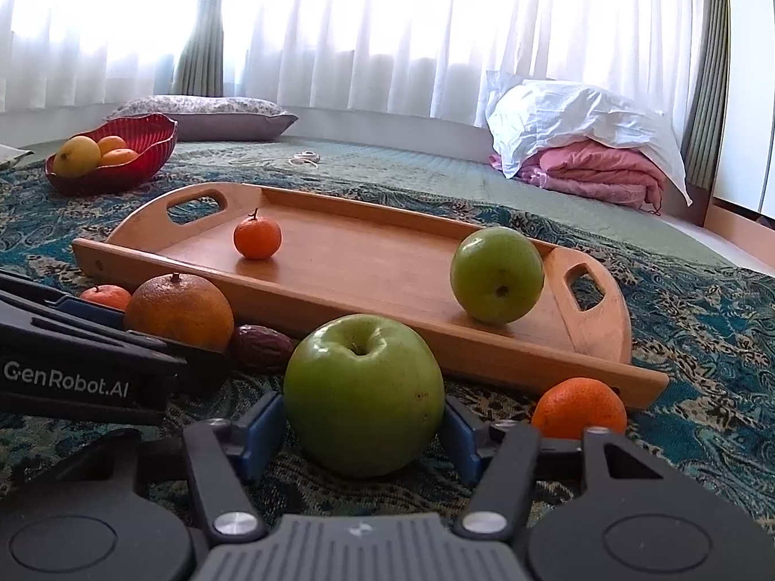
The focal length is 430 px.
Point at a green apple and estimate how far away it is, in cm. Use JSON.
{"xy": [362, 382], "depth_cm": 11.2}
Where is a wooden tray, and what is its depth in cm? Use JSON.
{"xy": [346, 255], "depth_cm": 34.1}
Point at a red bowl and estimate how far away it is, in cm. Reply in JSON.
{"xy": [146, 134], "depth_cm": 62.3}
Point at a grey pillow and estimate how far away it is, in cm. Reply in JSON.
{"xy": [203, 118], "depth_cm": 130.6}
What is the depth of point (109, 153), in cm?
50.9
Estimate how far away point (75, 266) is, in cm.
26.9
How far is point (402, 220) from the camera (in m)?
0.439
